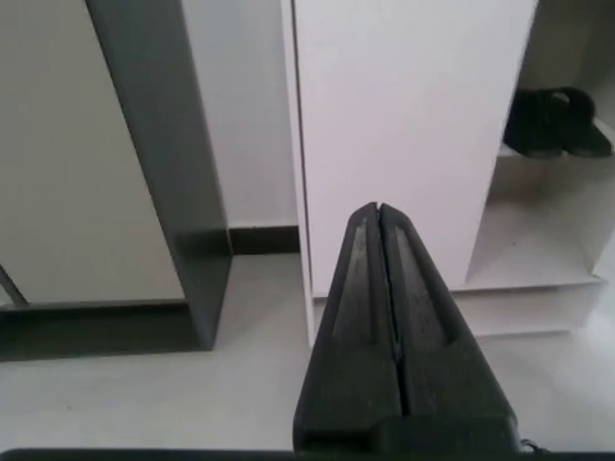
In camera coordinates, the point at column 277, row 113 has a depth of 71.3cm.
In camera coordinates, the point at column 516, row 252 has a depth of 66.2cm.
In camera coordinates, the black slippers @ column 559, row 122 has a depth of 55.3cm.
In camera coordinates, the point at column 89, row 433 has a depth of 61.9cm.
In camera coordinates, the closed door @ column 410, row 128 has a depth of 45.3cm.
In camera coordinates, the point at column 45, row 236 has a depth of 54.4cm.
